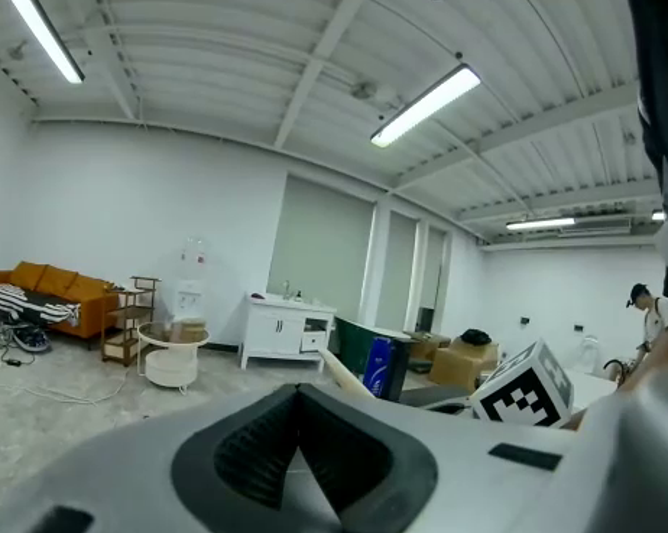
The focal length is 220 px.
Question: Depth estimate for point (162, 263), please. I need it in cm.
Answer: 218.5

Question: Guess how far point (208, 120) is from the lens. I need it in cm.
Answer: 228.6

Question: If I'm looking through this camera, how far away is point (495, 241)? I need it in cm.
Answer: 477.8

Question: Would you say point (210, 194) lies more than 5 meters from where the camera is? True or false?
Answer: False

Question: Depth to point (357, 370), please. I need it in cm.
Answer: 272.3

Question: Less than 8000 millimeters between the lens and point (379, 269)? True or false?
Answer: True

